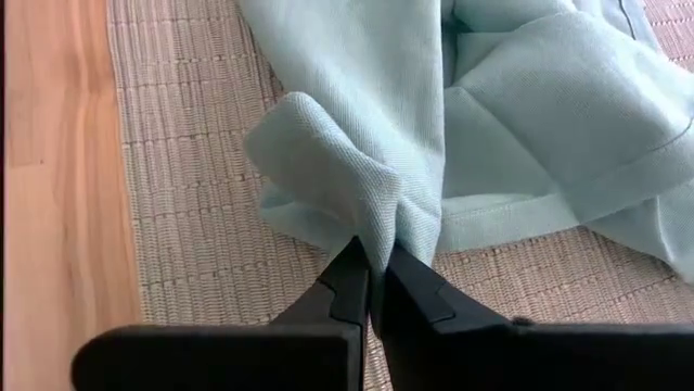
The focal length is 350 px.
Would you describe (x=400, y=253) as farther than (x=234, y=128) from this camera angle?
No

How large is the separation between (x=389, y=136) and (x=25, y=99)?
139 millimetres

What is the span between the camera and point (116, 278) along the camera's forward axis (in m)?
0.124

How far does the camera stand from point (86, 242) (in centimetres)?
12.5

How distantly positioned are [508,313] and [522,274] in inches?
0.73

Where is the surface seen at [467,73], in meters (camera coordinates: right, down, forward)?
(0.052, -0.053, 0.150)

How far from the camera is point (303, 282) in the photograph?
5.34 inches

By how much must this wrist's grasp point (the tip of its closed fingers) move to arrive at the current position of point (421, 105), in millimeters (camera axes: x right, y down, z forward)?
(17, -53, 23)

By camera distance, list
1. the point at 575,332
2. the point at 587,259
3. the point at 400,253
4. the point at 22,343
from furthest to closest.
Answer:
1. the point at 587,259
2. the point at 22,343
3. the point at 400,253
4. the point at 575,332

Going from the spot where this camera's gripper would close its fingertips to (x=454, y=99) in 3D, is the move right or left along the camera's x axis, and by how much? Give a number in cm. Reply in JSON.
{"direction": "right", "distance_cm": 3.4}

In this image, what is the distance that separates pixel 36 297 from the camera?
0.387ft

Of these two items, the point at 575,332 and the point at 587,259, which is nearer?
the point at 575,332

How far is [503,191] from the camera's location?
149 mm

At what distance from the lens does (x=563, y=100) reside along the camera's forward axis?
13.6cm

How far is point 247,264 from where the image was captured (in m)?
0.133

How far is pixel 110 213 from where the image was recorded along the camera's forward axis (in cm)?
12.9

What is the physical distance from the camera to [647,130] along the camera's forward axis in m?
0.131

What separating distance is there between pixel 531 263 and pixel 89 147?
189 mm

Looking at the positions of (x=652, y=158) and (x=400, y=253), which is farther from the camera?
(x=652, y=158)

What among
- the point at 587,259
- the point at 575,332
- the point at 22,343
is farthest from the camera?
the point at 587,259

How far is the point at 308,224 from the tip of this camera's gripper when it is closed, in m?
0.037

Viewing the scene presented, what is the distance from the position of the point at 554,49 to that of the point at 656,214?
8.0 centimetres

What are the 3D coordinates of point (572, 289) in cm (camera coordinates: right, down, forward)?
(10.1, 4.1, 15.7)

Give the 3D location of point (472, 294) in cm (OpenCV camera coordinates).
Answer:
(5.2, 4.1, 14.7)

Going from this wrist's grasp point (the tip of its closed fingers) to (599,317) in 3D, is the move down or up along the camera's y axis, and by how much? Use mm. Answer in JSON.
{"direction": "down", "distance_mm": 35}

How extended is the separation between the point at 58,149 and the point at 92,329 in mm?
68
